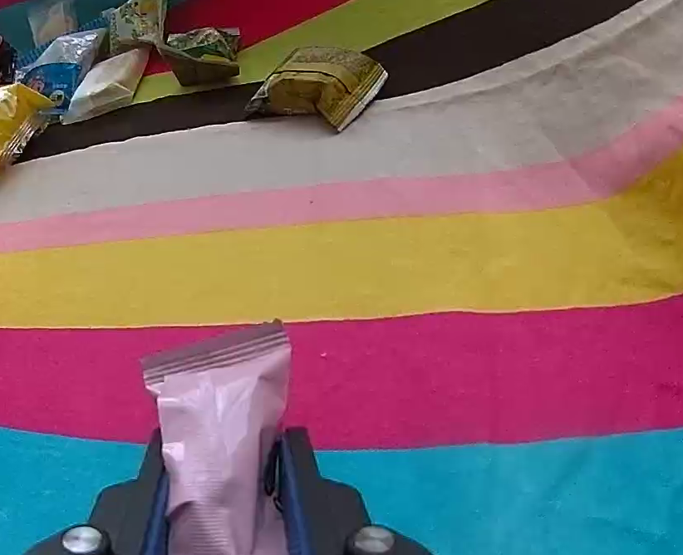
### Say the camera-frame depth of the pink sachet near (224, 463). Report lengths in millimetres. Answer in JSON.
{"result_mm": 101}

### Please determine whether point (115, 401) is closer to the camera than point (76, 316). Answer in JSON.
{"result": true}

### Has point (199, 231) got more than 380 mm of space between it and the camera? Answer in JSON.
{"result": false}

